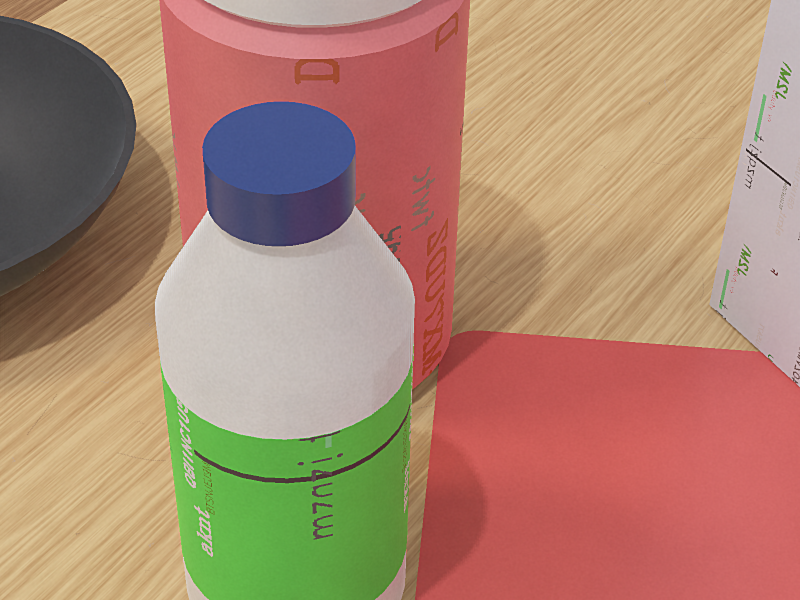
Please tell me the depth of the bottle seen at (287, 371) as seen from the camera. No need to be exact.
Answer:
13 inches
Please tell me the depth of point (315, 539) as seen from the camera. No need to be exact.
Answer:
14 inches
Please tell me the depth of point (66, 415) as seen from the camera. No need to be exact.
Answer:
17 inches
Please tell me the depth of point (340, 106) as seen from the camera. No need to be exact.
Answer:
14 inches
